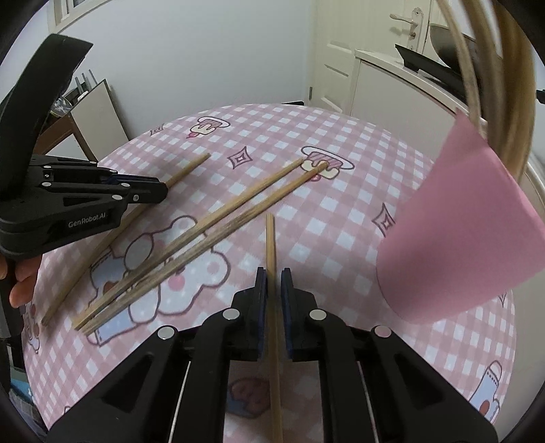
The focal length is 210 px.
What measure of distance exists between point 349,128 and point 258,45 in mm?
1320

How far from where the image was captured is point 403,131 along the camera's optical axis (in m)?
0.328

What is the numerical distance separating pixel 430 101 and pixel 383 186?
0.254m

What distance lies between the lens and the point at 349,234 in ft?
0.471

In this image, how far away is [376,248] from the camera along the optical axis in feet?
0.449

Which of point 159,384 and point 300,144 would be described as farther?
point 300,144

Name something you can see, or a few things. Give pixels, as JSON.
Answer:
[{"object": "pink cup", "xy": [459, 238]}]

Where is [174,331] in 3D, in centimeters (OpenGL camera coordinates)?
(-3.6, -4.1, -6.5)

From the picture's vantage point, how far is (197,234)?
0.145 m

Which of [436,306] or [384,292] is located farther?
[384,292]

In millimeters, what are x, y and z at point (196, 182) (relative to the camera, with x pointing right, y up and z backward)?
(-66, 36, -177)

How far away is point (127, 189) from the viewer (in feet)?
0.381

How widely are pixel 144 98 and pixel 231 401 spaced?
153.1cm

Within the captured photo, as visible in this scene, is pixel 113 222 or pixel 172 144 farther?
pixel 172 144

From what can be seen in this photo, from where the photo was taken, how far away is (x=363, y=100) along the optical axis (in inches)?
15.56

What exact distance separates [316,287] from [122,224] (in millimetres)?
165

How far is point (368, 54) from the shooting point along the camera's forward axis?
31.0 centimetres

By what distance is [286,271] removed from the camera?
113mm
